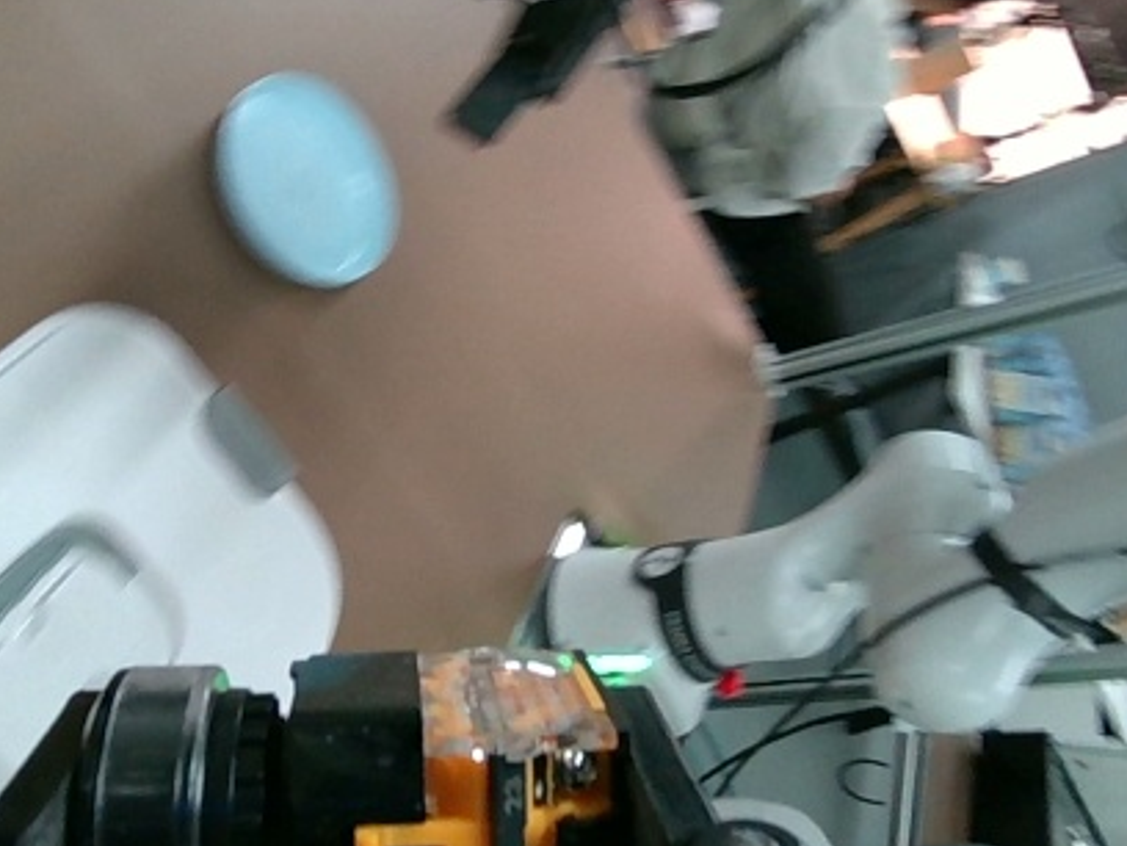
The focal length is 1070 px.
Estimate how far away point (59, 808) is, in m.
0.127
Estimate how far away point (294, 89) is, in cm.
95.2
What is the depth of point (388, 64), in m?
1.097
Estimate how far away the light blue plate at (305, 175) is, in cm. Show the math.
True size ~ 18.8 cm
Edges: (257, 84), (355, 280)
Size in the image = sqrt((355 - 257)**2 + (280 - 84)**2) = 219 px
Distance from the camera = focal length * true size / size in the image = 1070 * 18.8 / 219 = 91.9 cm
